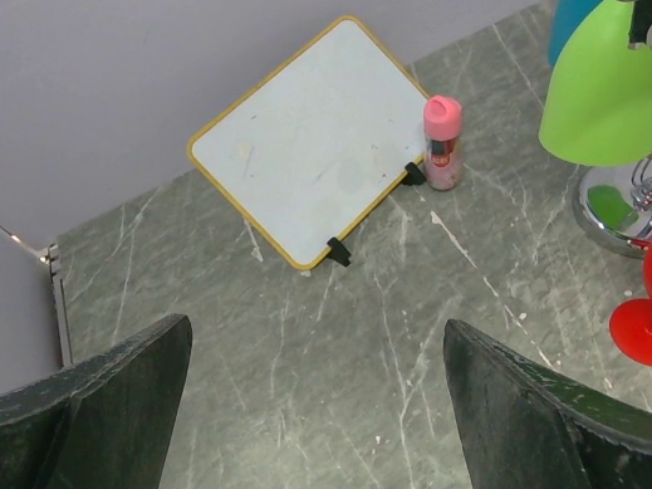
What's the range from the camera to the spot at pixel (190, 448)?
0.530 meters

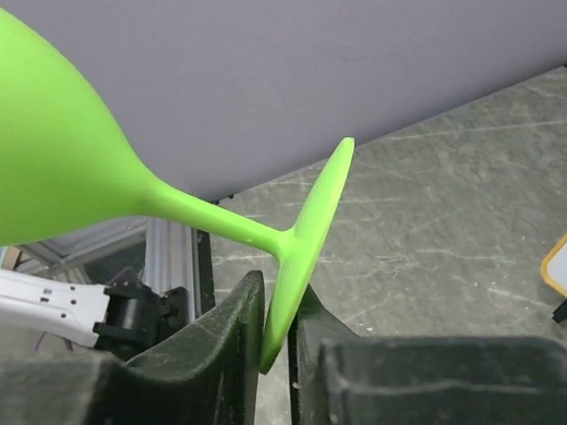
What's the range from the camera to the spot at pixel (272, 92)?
0.662 meters

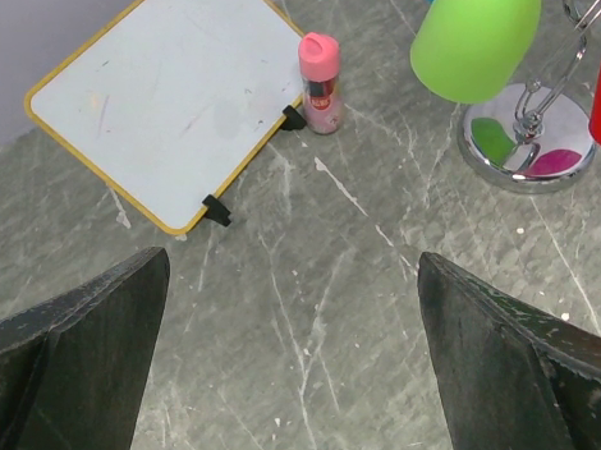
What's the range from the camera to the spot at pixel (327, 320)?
0.499 meters

